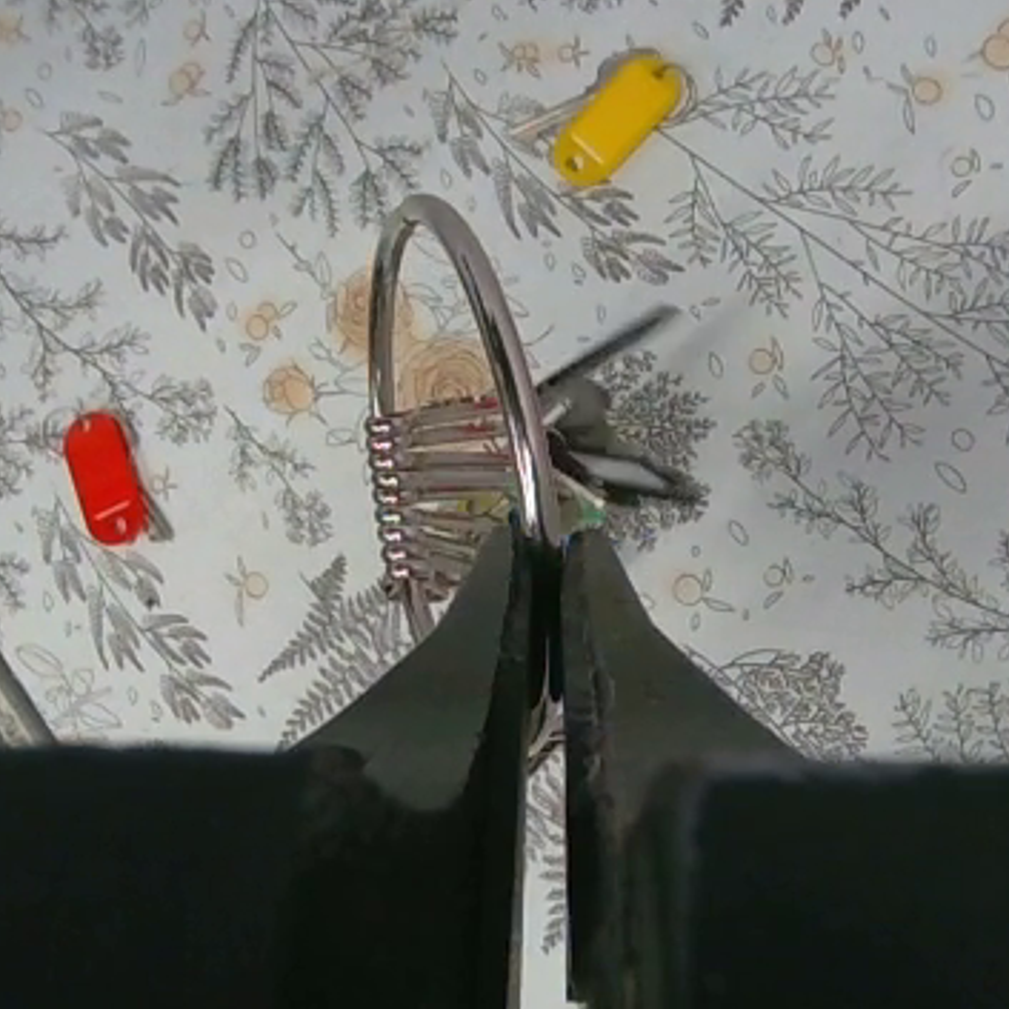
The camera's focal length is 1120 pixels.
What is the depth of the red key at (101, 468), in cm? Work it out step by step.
Physical size ~ 4.7 cm
Opposite edges: (84, 415), (125, 540)
Size in the image = sqrt((125 - 84)**2 + (540 - 415)**2) = 132 px
Distance from the camera = focal length * physical size / size in the image = 1120 * 4.7 / 132 = 39.9 cm
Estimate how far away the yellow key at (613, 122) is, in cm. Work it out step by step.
Physical size ~ 4.9 cm
Opposite edges: (563, 175), (669, 63)
Size in the image = sqrt((669 - 563)**2 + (175 - 63)**2) = 154 px
Distance from the camera = focal length * physical size / size in the image = 1120 * 4.9 / 154 = 35.6 cm
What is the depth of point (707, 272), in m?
0.348
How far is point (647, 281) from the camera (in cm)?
35.3
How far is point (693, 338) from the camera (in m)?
0.346
